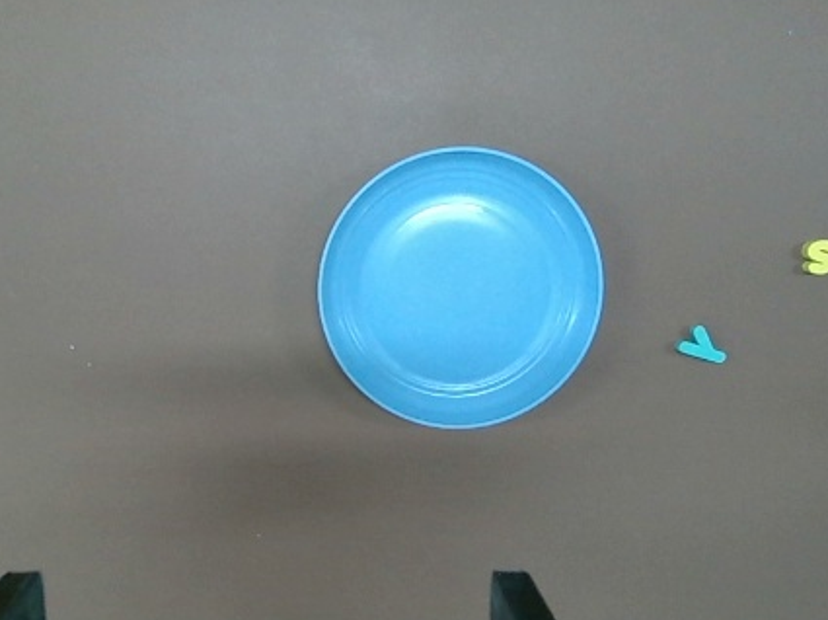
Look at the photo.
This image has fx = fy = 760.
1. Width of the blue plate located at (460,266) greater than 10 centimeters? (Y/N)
Y.
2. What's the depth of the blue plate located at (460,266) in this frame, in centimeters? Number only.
54.1
